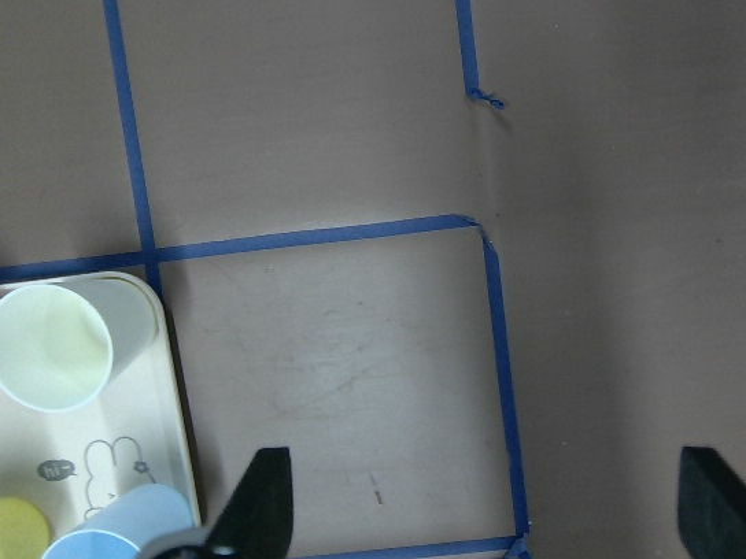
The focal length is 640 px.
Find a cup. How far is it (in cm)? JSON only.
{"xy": [71, 333], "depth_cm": 45.6}
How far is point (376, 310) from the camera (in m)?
0.452
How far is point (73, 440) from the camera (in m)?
0.464
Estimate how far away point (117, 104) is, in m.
0.441
